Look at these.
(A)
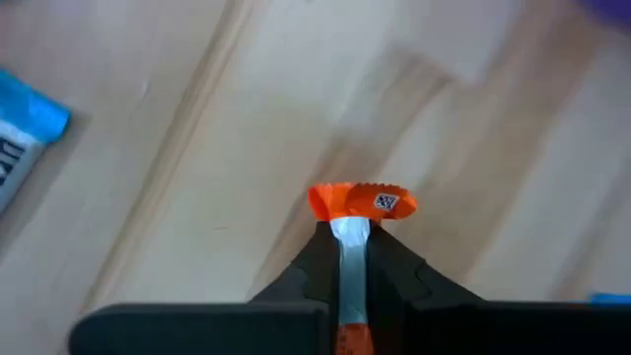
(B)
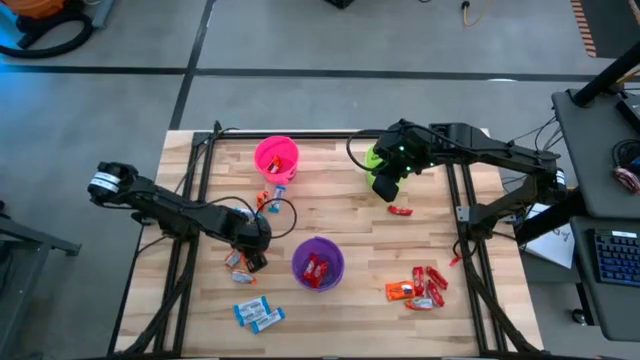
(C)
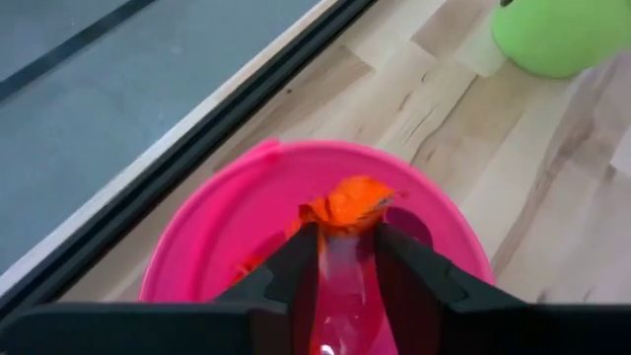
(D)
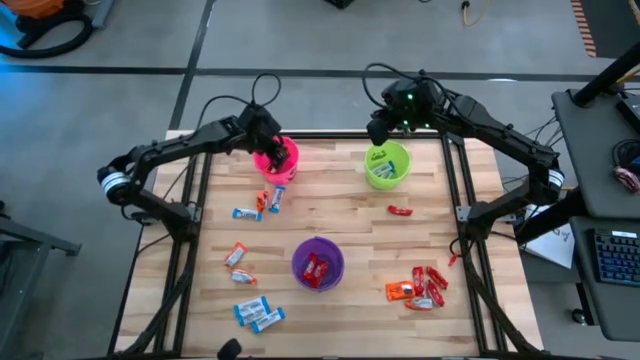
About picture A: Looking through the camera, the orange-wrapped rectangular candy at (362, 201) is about ten centimetres away.
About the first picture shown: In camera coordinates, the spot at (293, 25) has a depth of twelve centimetres.
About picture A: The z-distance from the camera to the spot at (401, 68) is thirteen centimetres.
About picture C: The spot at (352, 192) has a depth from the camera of eleven centimetres.
